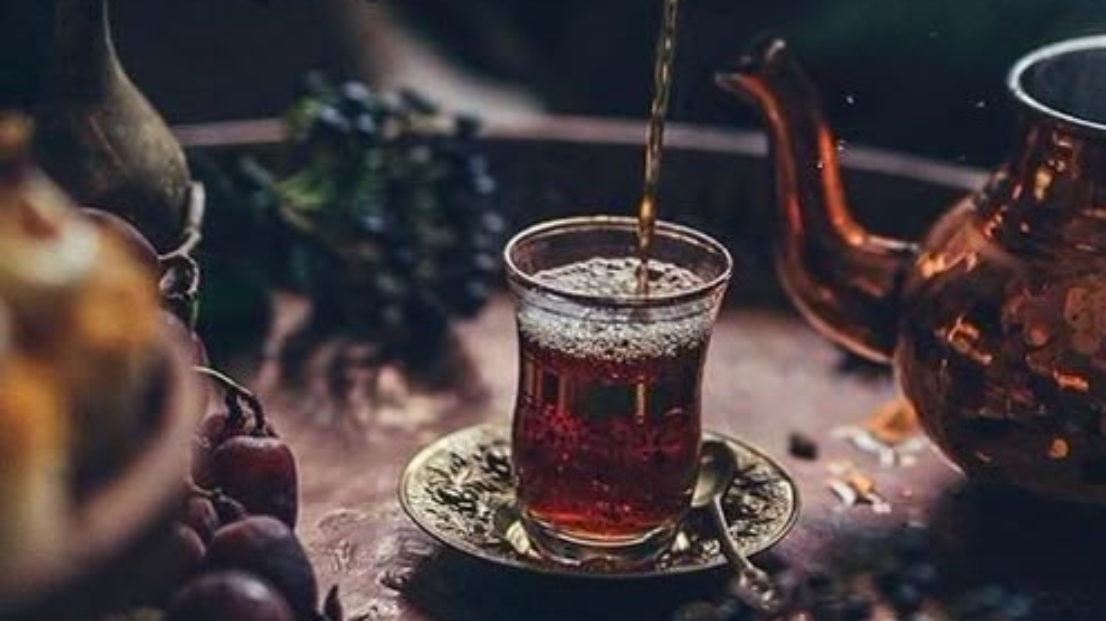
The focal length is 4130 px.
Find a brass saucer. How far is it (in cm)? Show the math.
Pixel: (499, 534)
Endpoints: (401, 499), (794, 521)
Size in the image = √((794 - 401)² + (521 - 499)²) = 394 px
True size ≈ 10.2 cm
Depth = focal length · true size / size in the image = 4130 · 10.2 / 394 = 106.9 cm
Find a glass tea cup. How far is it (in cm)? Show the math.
Pixel: (611, 380)
Endpoints: (602, 559), (620, 215)
Size in the image = √((620 - 602)² + (559 - 215)²) = 344 px
True size ≈ 8.6 cm
Depth = focal length · true size / size in the image = 4130 · 8.6 / 344 = 103.2 cm
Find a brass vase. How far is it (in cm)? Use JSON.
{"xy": [101, 88], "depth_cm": 109.3}
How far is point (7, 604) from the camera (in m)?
0.803
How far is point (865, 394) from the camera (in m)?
1.181
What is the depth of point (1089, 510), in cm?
106.7
